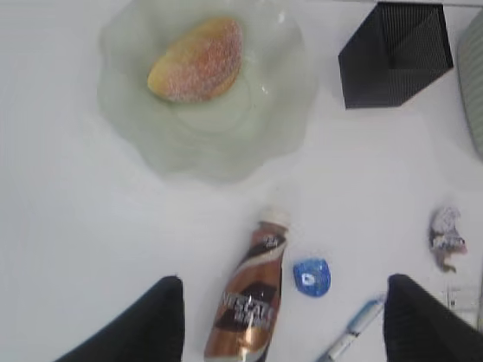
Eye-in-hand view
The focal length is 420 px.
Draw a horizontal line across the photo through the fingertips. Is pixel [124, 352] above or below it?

Below

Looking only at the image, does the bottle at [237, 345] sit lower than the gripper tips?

Yes

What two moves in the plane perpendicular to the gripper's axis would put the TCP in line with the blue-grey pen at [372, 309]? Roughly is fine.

Right 10 centimeters and down 21 centimeters

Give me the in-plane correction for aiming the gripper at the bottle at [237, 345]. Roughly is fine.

Left 4 centimeters and down 19 centimeters

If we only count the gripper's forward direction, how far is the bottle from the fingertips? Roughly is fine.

Around 20 centimeters

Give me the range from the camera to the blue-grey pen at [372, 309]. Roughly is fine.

Around 46 centimeters

